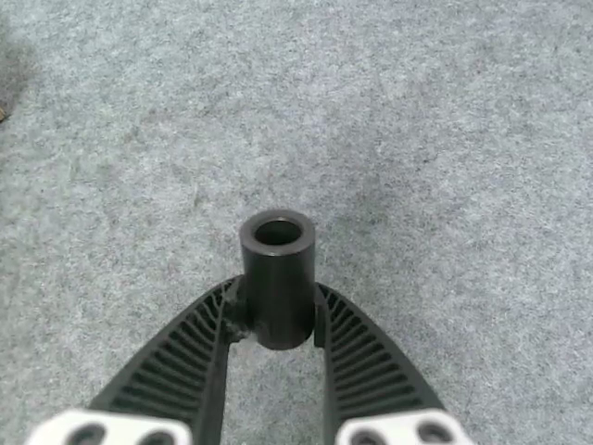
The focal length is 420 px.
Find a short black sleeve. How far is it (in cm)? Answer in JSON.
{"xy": [276, 279], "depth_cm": 11.1}
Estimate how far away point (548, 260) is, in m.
0.247
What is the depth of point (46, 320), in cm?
23.6
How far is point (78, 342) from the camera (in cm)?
23.1
